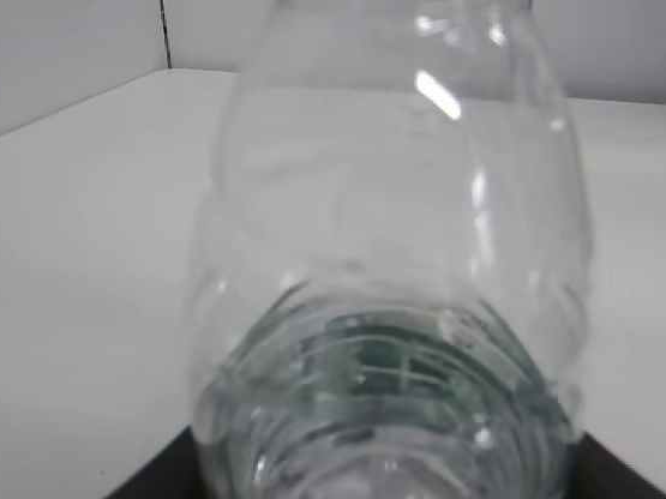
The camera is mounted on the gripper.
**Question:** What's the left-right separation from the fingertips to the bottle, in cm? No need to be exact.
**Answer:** right by 1 centimeter

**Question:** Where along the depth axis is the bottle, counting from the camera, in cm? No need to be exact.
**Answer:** approx. 33 centimeters

